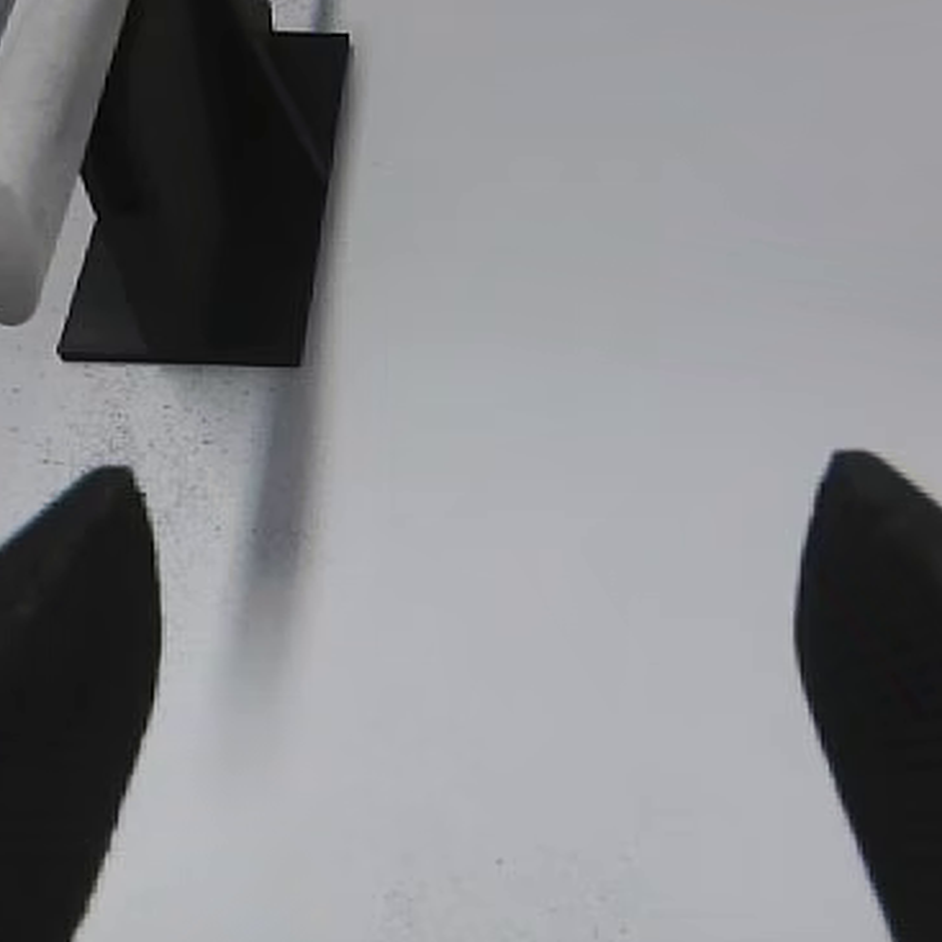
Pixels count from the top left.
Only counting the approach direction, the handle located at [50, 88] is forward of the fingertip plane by 167 millimeters.
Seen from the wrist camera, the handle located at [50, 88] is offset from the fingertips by 90 millimeters left.
